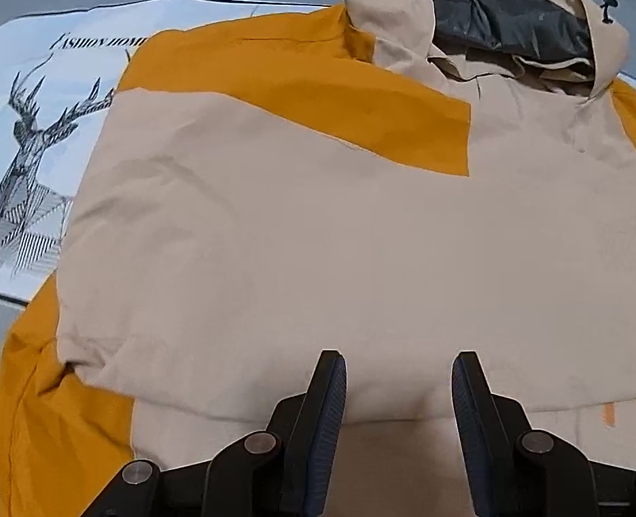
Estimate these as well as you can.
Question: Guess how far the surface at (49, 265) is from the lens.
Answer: 0.243 metres or so.

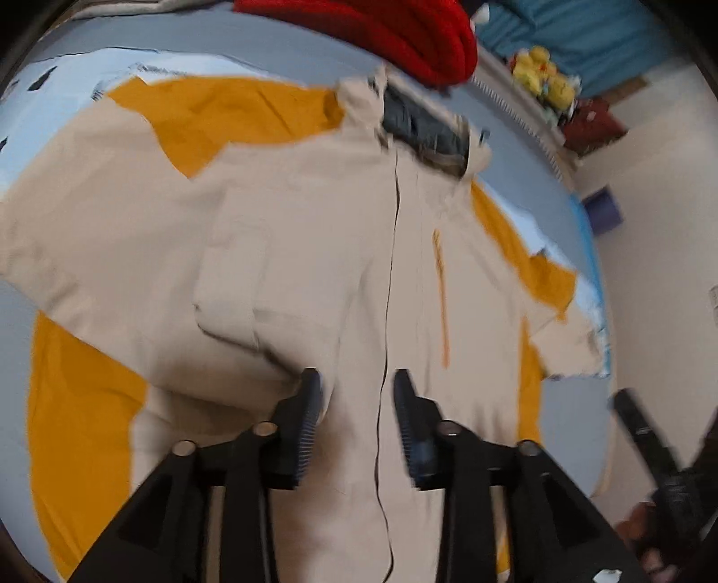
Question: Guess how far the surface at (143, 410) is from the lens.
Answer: 0.126 metres or so.

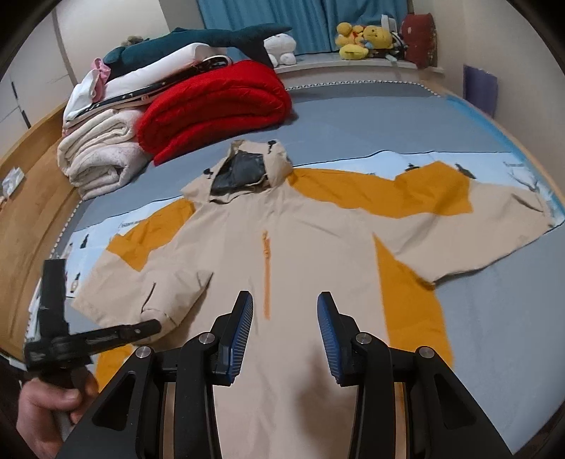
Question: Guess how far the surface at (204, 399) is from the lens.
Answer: 0.048 metres or so.

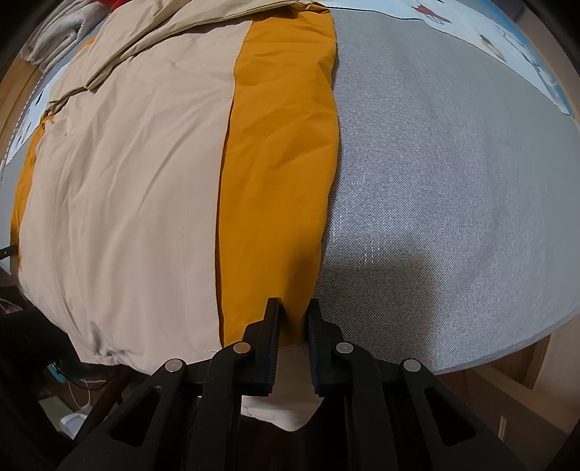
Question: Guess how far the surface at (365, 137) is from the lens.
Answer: 0.133 metres or so.

